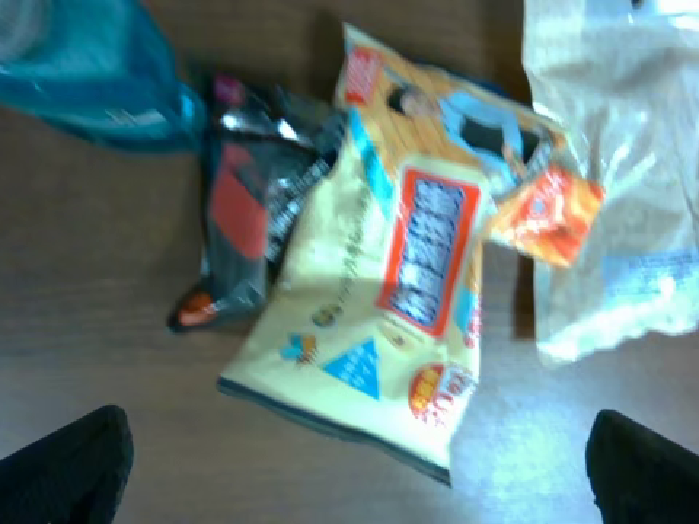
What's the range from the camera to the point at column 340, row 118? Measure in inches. 9.8
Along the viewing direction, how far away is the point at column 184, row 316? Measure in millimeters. 247
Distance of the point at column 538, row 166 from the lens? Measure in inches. 9.8
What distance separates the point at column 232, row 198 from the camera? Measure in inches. 9.8
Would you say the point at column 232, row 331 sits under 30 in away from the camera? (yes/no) yes
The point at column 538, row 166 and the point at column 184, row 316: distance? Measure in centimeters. 20.2
